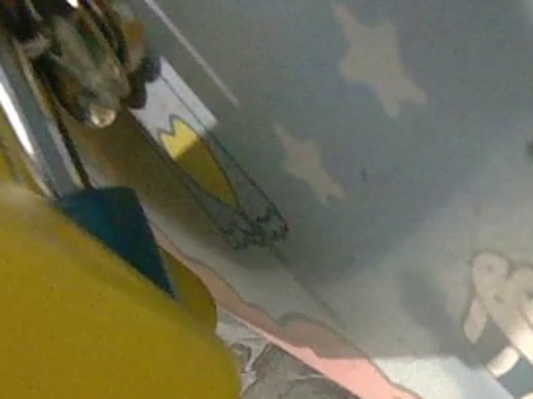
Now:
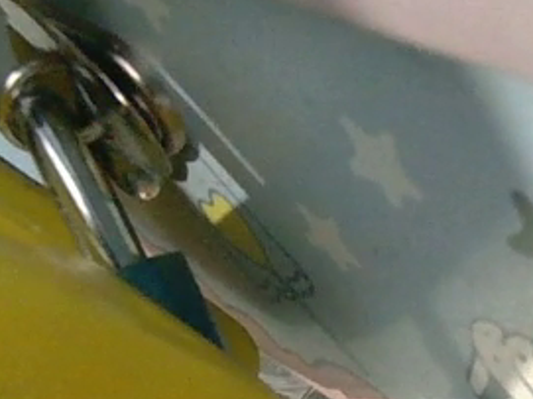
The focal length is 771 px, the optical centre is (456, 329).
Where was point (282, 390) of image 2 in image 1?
[242, 340]
